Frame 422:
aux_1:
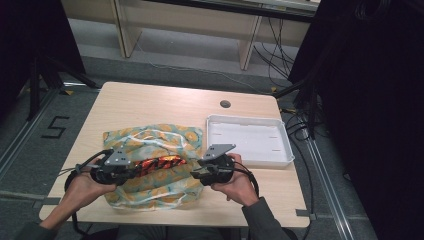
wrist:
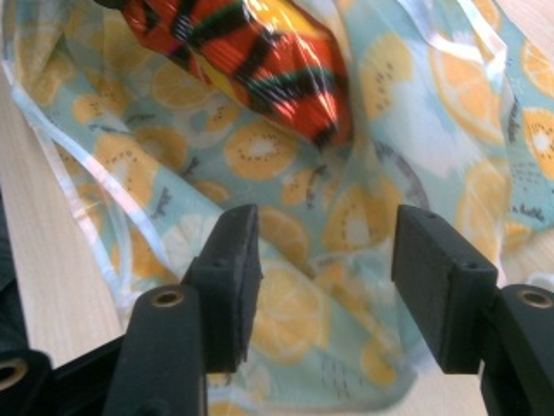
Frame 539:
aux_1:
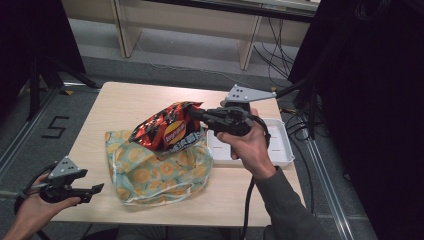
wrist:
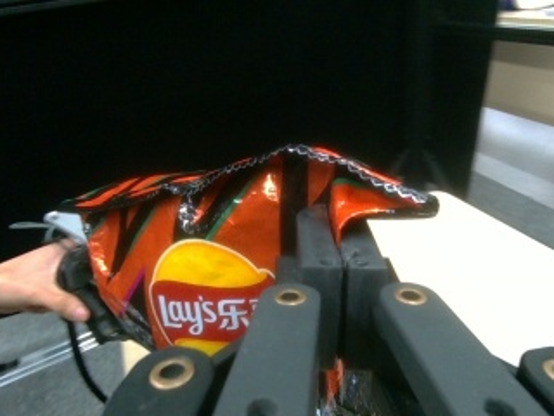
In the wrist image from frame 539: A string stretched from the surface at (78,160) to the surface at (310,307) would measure 1083 mm.
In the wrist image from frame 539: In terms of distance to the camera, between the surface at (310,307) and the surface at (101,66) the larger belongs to the surface at (101,66).
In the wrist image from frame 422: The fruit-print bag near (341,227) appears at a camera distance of 205 mm.
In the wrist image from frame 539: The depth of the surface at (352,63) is 1219 mm.
